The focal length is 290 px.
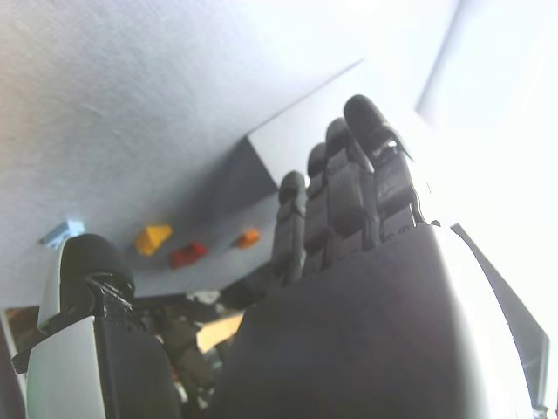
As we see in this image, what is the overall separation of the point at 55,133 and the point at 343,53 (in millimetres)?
234

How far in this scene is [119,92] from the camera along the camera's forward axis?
0.18m

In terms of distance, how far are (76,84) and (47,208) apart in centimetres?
12.5

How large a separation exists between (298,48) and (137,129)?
139 millimetres

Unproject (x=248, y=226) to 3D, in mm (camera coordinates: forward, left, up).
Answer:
(532, 93, -7)

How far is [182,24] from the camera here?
166mm

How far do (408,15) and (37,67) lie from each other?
0.29m

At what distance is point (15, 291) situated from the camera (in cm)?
31.0

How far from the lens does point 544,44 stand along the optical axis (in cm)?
27.7

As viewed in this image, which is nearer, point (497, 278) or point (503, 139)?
point (503, 139)

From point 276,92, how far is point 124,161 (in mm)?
142

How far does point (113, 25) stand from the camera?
0.15m

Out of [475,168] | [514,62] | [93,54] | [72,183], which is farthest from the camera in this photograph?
[475,168]

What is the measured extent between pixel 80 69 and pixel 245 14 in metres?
0.10

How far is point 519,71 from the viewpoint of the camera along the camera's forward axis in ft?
1.02

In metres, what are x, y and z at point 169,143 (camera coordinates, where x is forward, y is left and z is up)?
(0.243, 0.109, 0.067)

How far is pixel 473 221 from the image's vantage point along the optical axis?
53.4 cm

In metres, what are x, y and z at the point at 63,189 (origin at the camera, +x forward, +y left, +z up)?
(0.224, 0.186, 0.026)

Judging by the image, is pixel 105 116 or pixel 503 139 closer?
pixel 105 116

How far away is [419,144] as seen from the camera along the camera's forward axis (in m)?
0.25

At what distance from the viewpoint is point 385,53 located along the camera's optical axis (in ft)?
0.97

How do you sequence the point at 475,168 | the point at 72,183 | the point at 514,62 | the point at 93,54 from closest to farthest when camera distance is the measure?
the point at 93,54 < the point at 72,183 < the point at 514,62 < the point at 475,168

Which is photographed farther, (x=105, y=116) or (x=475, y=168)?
(x=475, y=168)
